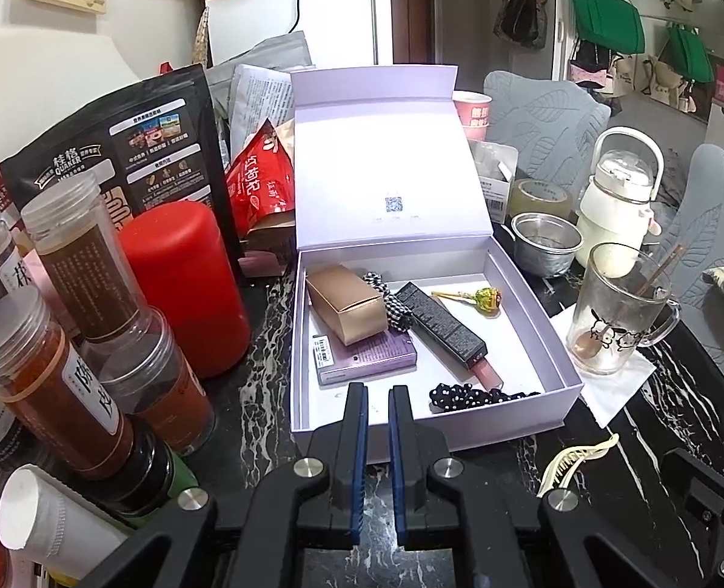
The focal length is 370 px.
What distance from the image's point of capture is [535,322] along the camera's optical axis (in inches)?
12.61

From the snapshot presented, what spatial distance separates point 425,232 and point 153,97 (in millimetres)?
332

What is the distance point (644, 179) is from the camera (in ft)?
1.097

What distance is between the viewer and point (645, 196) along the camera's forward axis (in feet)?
1.116

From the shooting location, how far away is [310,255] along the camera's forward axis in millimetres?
401

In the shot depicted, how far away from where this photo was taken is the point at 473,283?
426 millimetres

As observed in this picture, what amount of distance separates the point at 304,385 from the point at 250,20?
0.958 meters

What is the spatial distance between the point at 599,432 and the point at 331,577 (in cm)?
25.0

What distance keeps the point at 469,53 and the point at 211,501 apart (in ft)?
11.356

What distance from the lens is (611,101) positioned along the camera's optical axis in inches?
61.89

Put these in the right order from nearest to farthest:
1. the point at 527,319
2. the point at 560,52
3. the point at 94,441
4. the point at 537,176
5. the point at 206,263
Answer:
the point at 94,441 → the point at 206,263 → the point at 527,319 → the point at 537,176 → the point at 560,52

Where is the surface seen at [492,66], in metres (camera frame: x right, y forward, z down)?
(0.981, 2.345, -1.748)

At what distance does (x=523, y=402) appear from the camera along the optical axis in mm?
240

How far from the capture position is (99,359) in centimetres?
21.0

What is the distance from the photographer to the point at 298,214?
0.410 metres

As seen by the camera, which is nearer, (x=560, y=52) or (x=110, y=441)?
(x=110, y=441)

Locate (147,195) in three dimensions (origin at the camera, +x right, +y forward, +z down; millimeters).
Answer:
(-219, 324, -100)

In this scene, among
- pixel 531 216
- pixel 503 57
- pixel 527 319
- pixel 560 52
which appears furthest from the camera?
pixel 503 57

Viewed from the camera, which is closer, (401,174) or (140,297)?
(140,297)

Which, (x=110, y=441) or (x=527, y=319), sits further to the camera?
(x=527, y=319)

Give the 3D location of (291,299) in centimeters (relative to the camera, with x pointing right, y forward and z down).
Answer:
(-8.2, 43.0, 0.7)

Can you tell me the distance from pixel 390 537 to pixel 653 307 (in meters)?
0.273

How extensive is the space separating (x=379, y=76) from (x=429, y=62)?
3626mm
